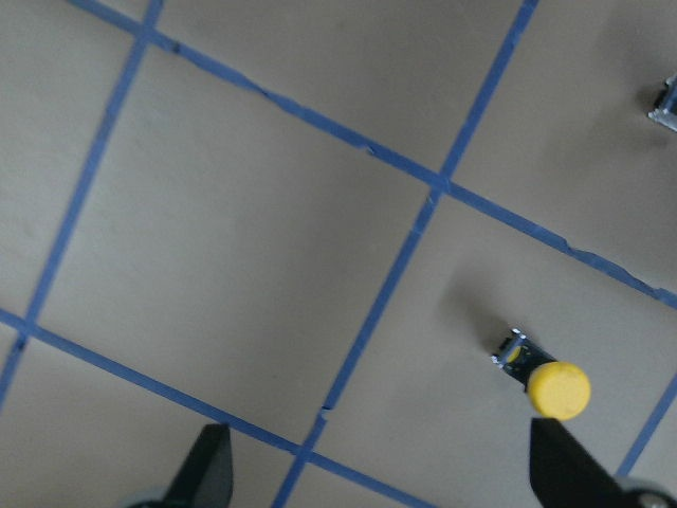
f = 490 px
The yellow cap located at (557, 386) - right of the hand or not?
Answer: Yes
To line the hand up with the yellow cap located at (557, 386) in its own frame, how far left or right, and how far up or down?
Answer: 0.126 m to the right / 0.042 m down
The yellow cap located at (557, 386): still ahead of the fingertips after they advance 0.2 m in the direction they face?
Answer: No
